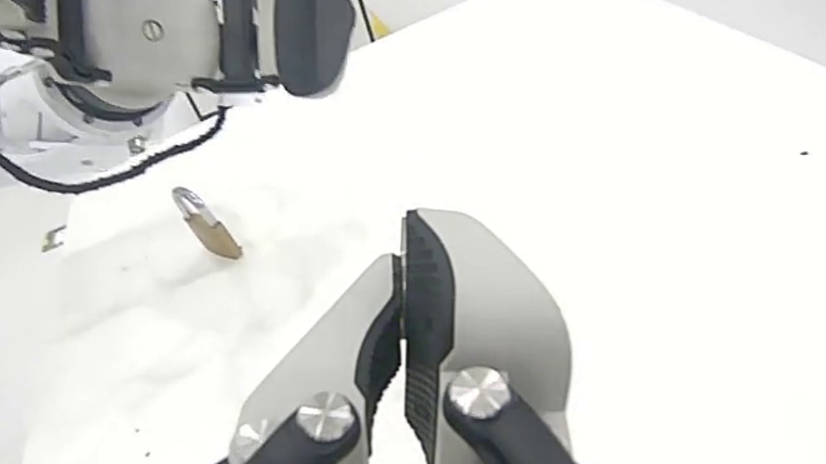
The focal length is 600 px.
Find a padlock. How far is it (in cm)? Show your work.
Position in the image: (206, 225)
Edge pixels: (175, 190), (234, 260)
Apparent span = √((234 − 175)² + (260 − 190)²) = 92 px
True span ≈ 6.9 cm
Depth = focal length × true span ÷ apparent span = 600 × 6.9 ÷ 92 = 45.0 cm
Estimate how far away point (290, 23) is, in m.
0.253
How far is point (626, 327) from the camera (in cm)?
29.9
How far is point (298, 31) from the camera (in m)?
0.252
